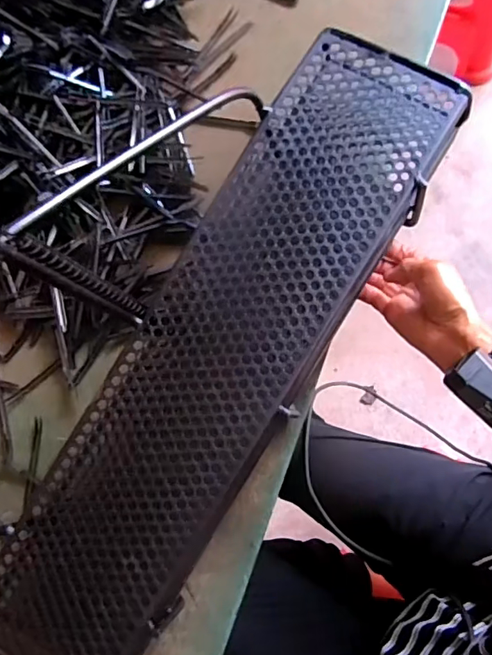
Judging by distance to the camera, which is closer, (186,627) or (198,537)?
(198,537)

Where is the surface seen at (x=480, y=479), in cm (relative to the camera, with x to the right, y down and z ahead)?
(24.7, 16.0, 47.4)

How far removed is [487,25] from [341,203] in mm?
772

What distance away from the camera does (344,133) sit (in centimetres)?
44.1

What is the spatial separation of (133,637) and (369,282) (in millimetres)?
366

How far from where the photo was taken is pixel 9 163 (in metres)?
0.533

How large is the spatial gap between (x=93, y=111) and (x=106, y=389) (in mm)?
290

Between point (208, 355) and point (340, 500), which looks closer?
point (208, 355)

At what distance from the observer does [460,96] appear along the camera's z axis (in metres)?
0.421

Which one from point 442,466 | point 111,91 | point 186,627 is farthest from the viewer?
point 111,91

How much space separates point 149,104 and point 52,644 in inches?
19.89

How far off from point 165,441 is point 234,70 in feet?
1.243

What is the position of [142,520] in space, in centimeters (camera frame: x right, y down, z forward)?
(-8.3, 16.1, 40.6)

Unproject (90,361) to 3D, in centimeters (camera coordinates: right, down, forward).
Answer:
(-15.2, 3.9, 52.8)

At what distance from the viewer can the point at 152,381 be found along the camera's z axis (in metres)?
0.432

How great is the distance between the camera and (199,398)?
0.418 metres

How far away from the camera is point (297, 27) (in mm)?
550

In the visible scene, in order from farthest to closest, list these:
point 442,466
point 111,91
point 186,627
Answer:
point 111,91 → point 442,466 → point 186,627

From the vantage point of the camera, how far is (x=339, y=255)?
0.416 meters

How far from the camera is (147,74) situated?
562 mm

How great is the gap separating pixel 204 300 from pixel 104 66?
0.942 feet

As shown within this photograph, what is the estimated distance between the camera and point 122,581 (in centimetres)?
39.7
